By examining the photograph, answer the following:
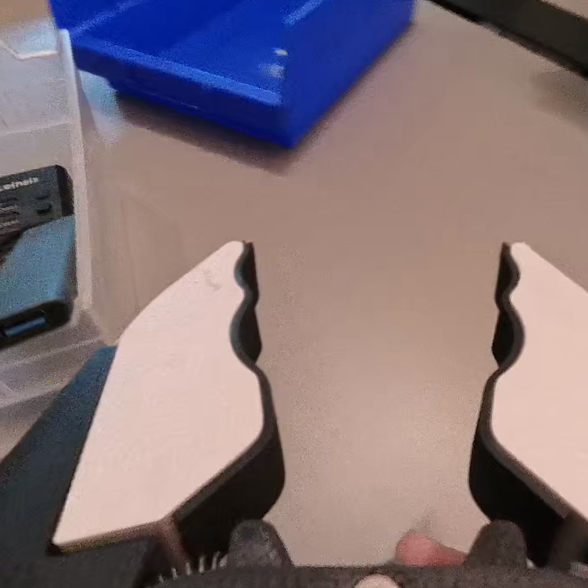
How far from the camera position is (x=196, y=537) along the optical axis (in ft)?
0.23

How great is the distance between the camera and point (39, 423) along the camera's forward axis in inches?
3.31

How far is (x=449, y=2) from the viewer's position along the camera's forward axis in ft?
1.72

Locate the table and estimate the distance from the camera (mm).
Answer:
(424,185), 346 mm

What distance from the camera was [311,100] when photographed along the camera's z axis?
1.203 feet

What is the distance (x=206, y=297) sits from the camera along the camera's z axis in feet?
0.35

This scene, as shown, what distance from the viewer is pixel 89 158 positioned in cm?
26.1

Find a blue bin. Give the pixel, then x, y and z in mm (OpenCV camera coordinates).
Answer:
(239,0), at (-54, -331, 540)

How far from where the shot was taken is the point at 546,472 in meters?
0.06

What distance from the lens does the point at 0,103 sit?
320 mm

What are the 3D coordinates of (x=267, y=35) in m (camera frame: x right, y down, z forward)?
(-0.021, -0.270, 0.496)

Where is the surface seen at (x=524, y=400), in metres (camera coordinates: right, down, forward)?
(0.039, 0.017, 0.074)
